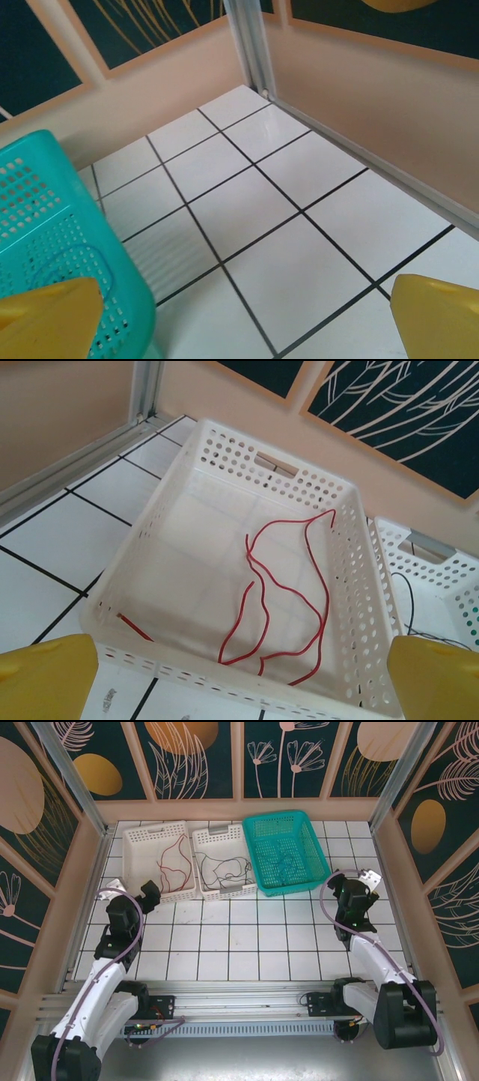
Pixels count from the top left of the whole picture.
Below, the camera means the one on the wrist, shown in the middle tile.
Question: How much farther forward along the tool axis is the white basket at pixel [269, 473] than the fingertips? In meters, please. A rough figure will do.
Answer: 0.38

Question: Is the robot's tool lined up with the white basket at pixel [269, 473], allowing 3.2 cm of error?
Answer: Nope.

